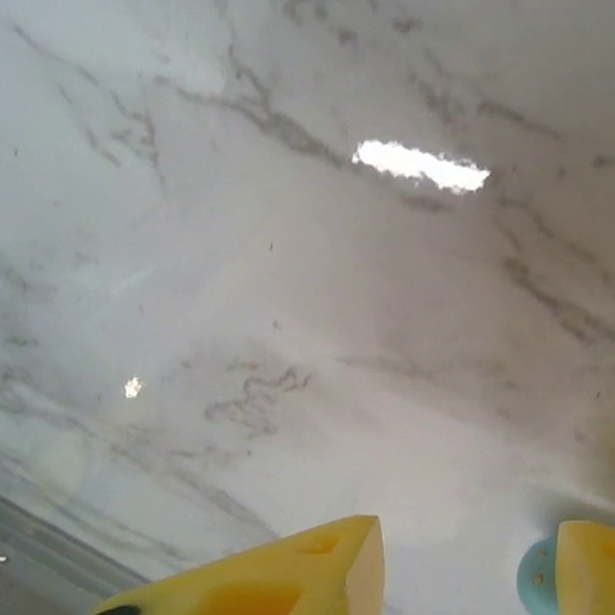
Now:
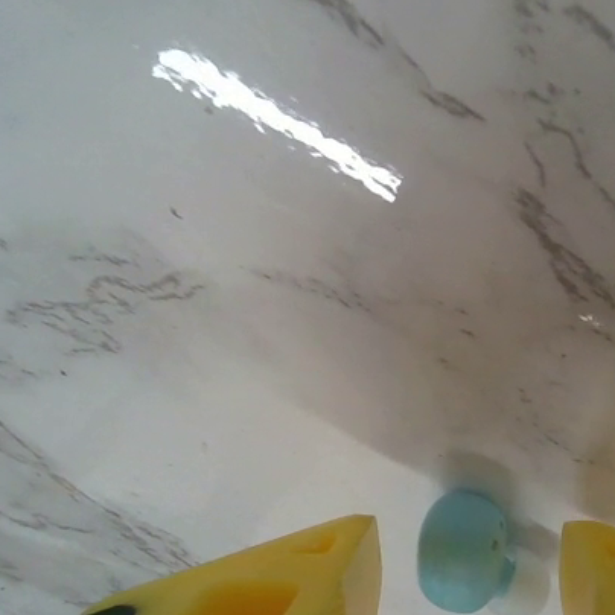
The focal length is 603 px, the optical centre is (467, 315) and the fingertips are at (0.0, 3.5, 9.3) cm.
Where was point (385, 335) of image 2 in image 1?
[449, 397]
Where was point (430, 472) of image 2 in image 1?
[524, 511]
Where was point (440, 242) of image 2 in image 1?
[461, 314]
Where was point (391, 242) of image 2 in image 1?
[425, 320]
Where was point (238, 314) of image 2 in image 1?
[340, 394]
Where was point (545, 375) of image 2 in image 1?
[589, 414]
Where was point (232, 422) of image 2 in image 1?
[365, 479]
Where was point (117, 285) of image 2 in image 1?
[259, 383]
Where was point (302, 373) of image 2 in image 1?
[400, 436]
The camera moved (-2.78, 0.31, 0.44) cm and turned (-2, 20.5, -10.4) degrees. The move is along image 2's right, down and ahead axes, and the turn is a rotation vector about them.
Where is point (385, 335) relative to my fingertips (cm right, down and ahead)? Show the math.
Same point in image 1: (449, 397)
Lens distortion: small
Without the rotation = (449, 397) rotated by (2, -20.5, 10.4) degrees = (208, 356)
Shift in x = 208 − 385 = -177 px
Pixels from centre = 208 − 467 = -259 px
Depth = (focal length × move right − pixels from centre × move ahead) / shift = (603 × (-2.78) − (-259) × 0.44) / (-177) = (-1676.34 − (-113.96)) / (-177) = -1562.38 / (-177) = 8.8 cm
Right of the camera = (x − centre x) × depth / focal length = (385 − 467) × 8.8 / 603 = -1.2 cm
Down from the camera = (y − centre y) × depth / focal length = (335 − 315) × 8.8 / 603 = 0.3 cm
From the fingertips = (right, down, depth) − fingertips = (-1.2, 0.3, 8.8) − (0.0, 3.5, 9.3) = (-1.2, -3.2, -0.5) cm
If I closed now, would that point be between the fingertips? no
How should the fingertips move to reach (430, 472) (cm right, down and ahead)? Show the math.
Same point in image 1: (524, 511)
Lens distortion: small
Without the rotation = (524, 511) rotated by (2, -20.5, 10.4) degrees = (270, 483)
Shift in x = 270 − 430 = -160 px
Pixels from centre = 270 − 467 = -197 px
Depth = (focal length × move right − pixels from centre × move ahead) / shift = (603 × (-2.78) − (-197) × 0.44) / (-160) = (-1676.34 − (-86.68)) / (-160) = -1589.66 / (-160) = 9.9 cm
Right of the camera = (x − centre x) × depth / focal length = (430 − 467) × 9.9 / 603 = -0.6 cm
Down from the camera = (y − centre y) × depth / focal length = (472 − 315) × 9.9 / 603 = 2.6 cm
From the fingertips = (right, down, depth) − fingertips = (-0.6, 2.6, 9.9) − (0.0, 3.5, 9.3) = (-0.6, -0.9, 0.6) cm
If I closed now, would that point be between the fingertips? maybe
